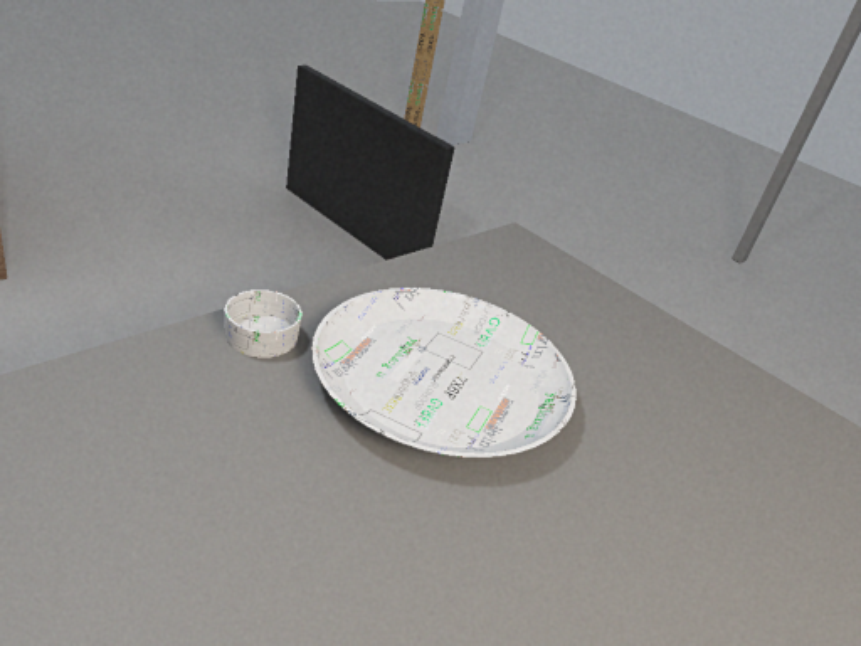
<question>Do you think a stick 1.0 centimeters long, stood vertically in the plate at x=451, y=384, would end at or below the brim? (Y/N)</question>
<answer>Y</answer>
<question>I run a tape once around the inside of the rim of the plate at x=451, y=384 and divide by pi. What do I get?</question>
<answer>21.8 centimeters</answer>
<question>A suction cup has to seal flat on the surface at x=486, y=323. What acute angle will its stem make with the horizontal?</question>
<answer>58°</answer>
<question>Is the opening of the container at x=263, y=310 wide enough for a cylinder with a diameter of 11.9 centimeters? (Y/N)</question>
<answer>N</answer>
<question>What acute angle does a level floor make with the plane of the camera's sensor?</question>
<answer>57°</answer>
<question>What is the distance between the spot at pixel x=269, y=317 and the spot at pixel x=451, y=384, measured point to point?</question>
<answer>17.5 centimeters</answer>
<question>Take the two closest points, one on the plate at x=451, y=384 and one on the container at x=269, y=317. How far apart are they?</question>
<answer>1.6 centimeters</answer>
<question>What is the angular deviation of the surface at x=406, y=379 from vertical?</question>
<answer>90°</answer>
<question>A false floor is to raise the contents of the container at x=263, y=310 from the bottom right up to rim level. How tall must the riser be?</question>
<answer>2.4 centimeters</answer>
